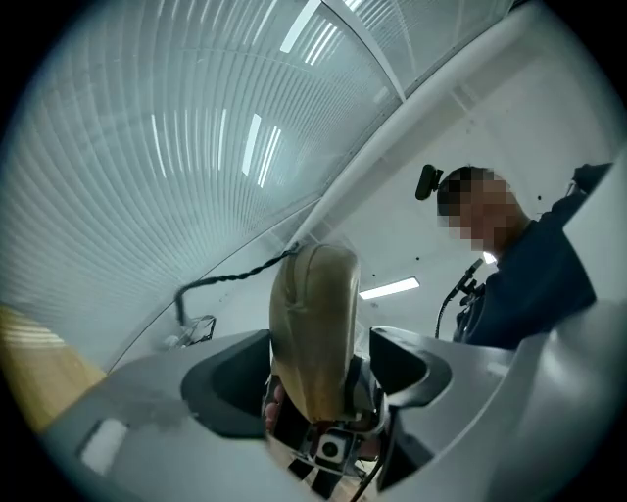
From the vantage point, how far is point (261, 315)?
276.2 cm

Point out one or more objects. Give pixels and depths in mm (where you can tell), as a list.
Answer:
- glasses case (313,332)
- ceiling light strip (388,288): 2343 mm

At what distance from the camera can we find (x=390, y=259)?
2.636m

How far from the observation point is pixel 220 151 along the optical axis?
1.023ft

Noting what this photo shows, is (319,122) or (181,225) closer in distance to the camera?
(181,225)

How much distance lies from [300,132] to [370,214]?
7.113 ft

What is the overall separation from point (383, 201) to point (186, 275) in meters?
2.511

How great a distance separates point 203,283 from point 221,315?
196.3 cm

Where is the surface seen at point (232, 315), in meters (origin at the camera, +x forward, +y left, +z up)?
(2.465, 1.589, -1.172)

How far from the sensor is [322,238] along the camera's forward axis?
3359 millimetres

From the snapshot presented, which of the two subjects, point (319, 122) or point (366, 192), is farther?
point (366, 192)

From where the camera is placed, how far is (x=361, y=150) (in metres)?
1.067

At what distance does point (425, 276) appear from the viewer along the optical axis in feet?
7.784

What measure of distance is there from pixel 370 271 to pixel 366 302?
40.17 inches

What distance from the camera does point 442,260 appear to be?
2.059 m

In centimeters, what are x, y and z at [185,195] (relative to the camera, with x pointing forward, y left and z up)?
(32.6, 37.5, 16.6)

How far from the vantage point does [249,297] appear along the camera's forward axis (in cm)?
275.4

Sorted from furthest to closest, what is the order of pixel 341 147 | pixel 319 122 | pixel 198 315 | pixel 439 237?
pixel 439 237 → pixel 198 315 → pixel 341 147 → pixel 319 122
